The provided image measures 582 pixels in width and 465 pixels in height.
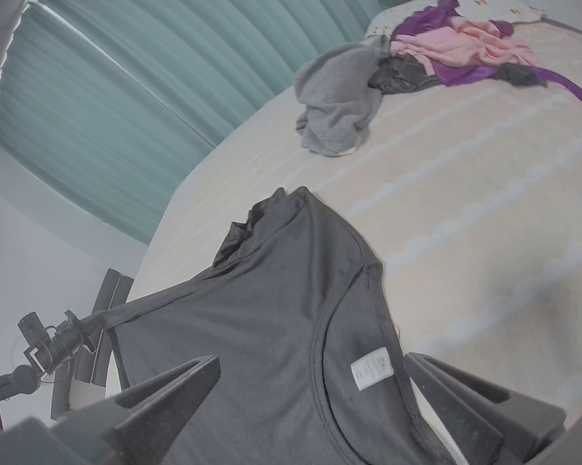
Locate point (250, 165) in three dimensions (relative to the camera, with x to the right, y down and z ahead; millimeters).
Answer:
(-107, -176, 526)

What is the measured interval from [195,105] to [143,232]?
63.30 inches

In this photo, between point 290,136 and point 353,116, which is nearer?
point 353,116

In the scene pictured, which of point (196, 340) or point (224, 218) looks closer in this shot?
point (196, 340)

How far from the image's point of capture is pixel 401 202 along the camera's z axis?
189 millimetres

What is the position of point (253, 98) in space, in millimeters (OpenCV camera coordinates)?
(-271, -933, 1287)

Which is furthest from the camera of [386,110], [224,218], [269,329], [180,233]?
[180,233]

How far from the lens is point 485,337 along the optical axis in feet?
0.286

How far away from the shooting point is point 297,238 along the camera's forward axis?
24.4 cm

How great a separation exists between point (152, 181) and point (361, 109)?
2010 mm

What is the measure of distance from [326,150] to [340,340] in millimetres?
265

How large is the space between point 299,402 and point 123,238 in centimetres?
278.3

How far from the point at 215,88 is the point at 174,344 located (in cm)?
153.3

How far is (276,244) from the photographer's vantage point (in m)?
0.262

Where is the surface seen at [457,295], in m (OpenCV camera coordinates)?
(0.121, 0.043, 0.115)

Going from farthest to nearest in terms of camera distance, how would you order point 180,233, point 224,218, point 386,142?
point 180,233 > point 224,218 > point 386,142

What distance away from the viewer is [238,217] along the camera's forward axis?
0.398 meters

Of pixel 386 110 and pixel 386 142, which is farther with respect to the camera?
pixel 386 110

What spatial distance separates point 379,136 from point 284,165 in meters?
0.187

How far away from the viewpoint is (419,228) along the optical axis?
0.162m

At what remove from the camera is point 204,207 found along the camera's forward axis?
591 millimetres

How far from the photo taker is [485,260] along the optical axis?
0.367 feet

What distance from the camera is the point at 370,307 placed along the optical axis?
15.0 cm
